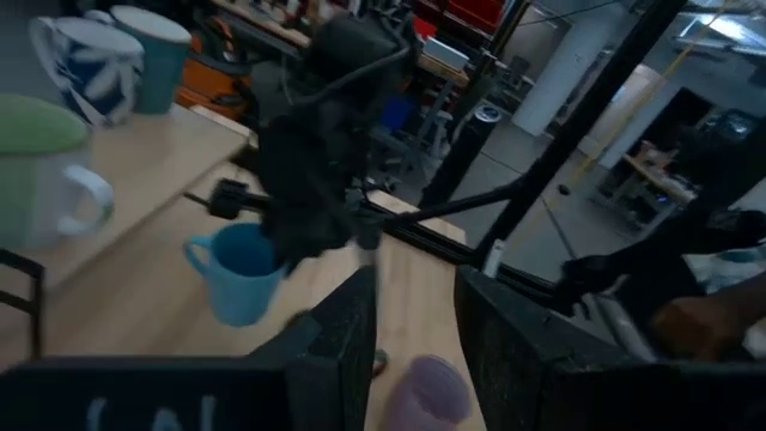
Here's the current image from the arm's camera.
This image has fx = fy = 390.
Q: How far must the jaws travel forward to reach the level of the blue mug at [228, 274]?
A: About 255 millimeters.
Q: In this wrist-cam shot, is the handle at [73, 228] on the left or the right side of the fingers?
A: Left, judging by the image.
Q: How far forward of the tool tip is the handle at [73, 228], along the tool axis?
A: About 195 millimeters, forward only.
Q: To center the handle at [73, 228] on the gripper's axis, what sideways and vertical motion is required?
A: In the end effector's frame, pointing the fingers straight at the handle at [73, 228] calls for a shift of 266 millimeters to the left and 58 millimeters down.
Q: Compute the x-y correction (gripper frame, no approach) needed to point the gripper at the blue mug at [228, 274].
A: It's 172 millimeters to the left and 133 millimeters down.
